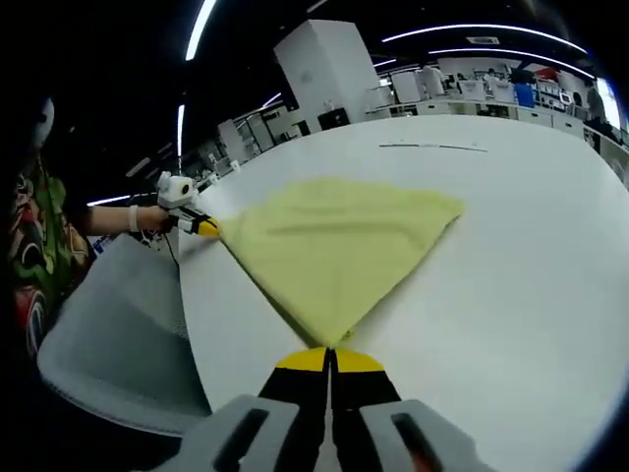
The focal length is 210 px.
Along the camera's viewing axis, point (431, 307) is 5.1 inches out.
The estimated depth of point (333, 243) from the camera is 8.5 inches.
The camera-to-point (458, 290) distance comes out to 5.2 inches.
